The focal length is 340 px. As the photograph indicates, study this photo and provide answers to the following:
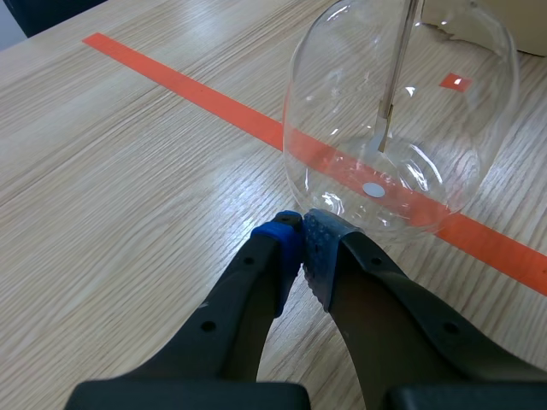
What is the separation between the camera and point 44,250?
0.613 feet

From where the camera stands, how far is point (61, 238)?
190 millimetres

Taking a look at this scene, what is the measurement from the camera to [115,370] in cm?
14.5

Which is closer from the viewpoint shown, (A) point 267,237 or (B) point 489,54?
(A) point 267,237

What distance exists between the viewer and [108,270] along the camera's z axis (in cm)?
17.5

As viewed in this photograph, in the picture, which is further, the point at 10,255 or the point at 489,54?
the point at 489,54

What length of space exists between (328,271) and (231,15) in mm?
312

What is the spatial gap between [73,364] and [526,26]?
34.5 cm

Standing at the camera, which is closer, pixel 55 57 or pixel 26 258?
pixel 26 258

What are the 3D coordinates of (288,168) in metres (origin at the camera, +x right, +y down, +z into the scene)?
(0.007, -0.026, 0.199)

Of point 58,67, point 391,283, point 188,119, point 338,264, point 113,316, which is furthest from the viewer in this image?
point 58,67

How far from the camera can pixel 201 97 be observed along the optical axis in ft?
0.834

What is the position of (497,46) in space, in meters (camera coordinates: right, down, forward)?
(0.169, -0.126, 0.253)

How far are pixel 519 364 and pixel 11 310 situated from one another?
0.684 feet

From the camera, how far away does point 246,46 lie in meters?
0.290

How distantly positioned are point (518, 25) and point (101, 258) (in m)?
0.317

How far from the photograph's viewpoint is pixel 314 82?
0.248 metres

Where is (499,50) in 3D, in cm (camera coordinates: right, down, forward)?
(16.9, -12.2, 25.0)

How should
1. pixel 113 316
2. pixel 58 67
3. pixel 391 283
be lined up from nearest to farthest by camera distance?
pixel 391 283
pixel 113 316
pixel 58 67

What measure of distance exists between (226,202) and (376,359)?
12.7 cm

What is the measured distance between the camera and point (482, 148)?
196 mm

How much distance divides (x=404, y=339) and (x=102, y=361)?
135 mm

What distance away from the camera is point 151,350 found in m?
0.148
